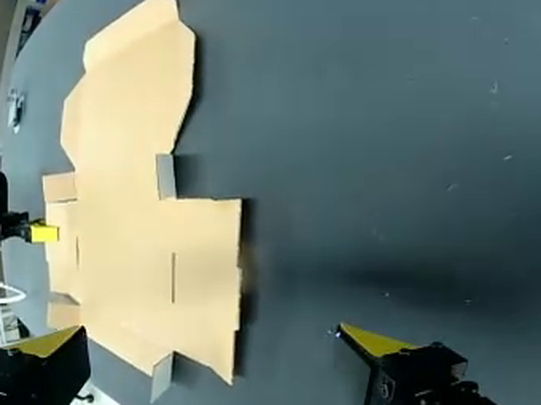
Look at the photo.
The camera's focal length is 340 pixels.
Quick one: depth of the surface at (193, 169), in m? 0.267 meters
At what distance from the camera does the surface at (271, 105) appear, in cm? 22.7 centimeters
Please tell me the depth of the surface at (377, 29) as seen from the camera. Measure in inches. 7.2 inches
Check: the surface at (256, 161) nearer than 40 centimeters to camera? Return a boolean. true
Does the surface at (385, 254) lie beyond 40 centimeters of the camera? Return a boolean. false
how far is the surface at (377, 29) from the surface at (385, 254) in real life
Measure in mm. 137 millimeters
